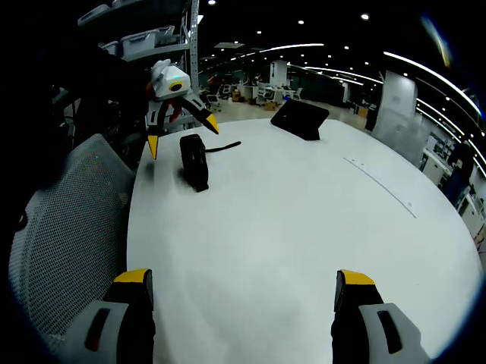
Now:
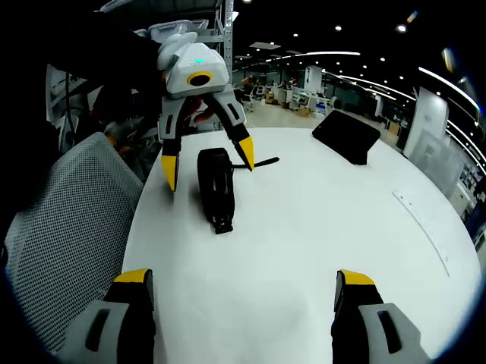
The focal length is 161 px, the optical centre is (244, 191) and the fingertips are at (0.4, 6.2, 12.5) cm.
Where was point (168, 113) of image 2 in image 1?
[153, 110]
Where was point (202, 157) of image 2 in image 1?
[183, 141]
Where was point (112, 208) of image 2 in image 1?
[112, 192]
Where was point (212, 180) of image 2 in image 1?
[190, 153]
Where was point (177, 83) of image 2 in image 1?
[163, 90]
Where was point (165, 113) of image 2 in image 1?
[150, 110]
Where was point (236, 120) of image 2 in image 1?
[201, 107]
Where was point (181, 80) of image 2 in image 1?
[166, 87]
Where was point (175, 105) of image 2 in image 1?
[157, 104]
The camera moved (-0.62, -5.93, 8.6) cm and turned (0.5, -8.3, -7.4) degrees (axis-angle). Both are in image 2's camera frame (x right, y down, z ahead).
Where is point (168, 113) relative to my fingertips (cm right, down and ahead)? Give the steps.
In image 1: (153, 110)
Lens distortion: too large to triangulate
Estimated depth ≈ 18.0 cm
Right of the camera ≈ -10.2 cm
Down from the camera ≈ -10.5 cm
From the fingertips = (right, down, depth) - fingertips = (-10.2, -10.5, 18.0) - (0.4, 6.2, 12.5) = (-10.6, -16.7, 5.5) cm
Would the fingertips close on that exact spot? no
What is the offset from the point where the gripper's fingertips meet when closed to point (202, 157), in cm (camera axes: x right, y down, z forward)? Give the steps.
In image 1: (183, 141)
Lens distortion: too large to triangulate
Estimated depth ≈ 21.0 cm
Right of the camera ≈ -5.8 cm
Down from the camera ≈ -4.7 cm
From the fingertips = (right, down, depth) - fingertips = (-5.8, -4.7, 21.0) - (0.4, 6.2, 12.5) = (-6.2, -10.9, 8.5) cm
Would the fingertips close on that exact spot? no
